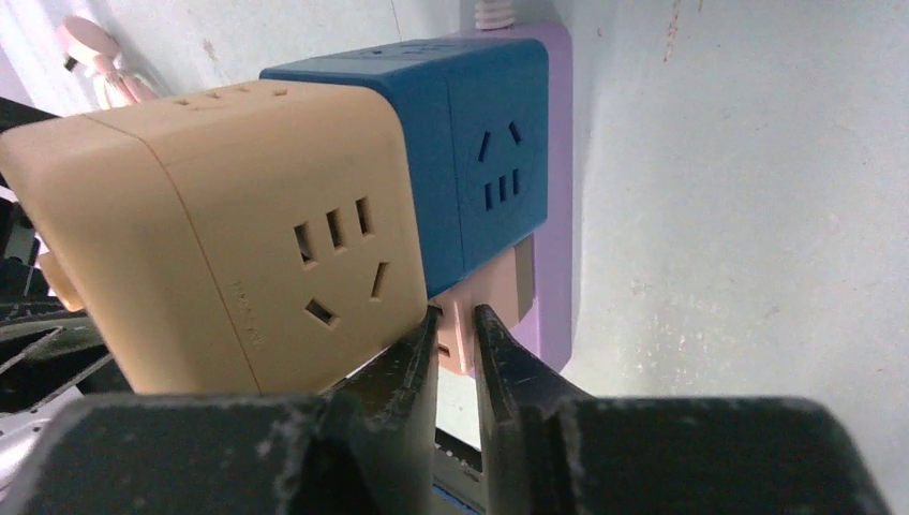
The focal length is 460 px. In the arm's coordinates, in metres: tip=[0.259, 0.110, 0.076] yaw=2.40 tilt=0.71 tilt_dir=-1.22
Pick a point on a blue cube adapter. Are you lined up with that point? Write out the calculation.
Blue cube adapter: pixel (482, 161)
Where the gripper would land if lowered straight down: (455, 313)
Error right in the picture ≈ 0.004 m
Error up in the picture ≈ 0.051 m
Picture right, in the arm's axes = (cos(yaw), sin(yaw)) = (cos(2.40), sin(2.40)) = (-0.737, 0.675)
Picture up, in the arm's axes = (-sin(yaw), cos(yaw)) = (-0.675, -0.737)
Move = error right × picture right + error up × picture up = 0.004 × (-0.737, 0.675) + 0.051 × (-0.675, -0.737) = (-0.037, -0.035) m
New position = tip + move = (0.259, 0.110) + (-0.037, -0.035) = (0.222, 0.075) m
Distance to move = √((-0.037)² + (-0.035)²) = 0.051 m
Lined up (within 0.02 m)? 0.051 ≥ 0.02, so no
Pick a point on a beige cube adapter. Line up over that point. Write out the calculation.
Beige cube adapter: pixel (247, 236)
Where the gripper would land if lowered straight down: (455, 313)
Error right in the picture ≈ 0.000 m
Error up in the picture ≈ 0.057 m
Picture right, in the arm's axes = (cos(yaw), sin(yaw)) = (cos(2.40), sin(2.40)) = (-0.737, 0.675)
Picture up, in the arm's axes = (-sin(yaw), cos(yaw)) = (-0.675, -0.737)
Move = error right × picture right + error up × picture up = 0.000 × (-0.737, 0.675) + 0.057 × (-0.675, -0.737) = (-0.038, -0.042) m
New position = tip + move = (0.259, 0.110) + (-0.038, -0.042) = (0.221, 0.068) m
Distance to move = √((-0.038)² + (-0.042)²) = 0.057 m
Lined up before moving (within 0.02 m)? 0.057 ≥ 0.02, so no
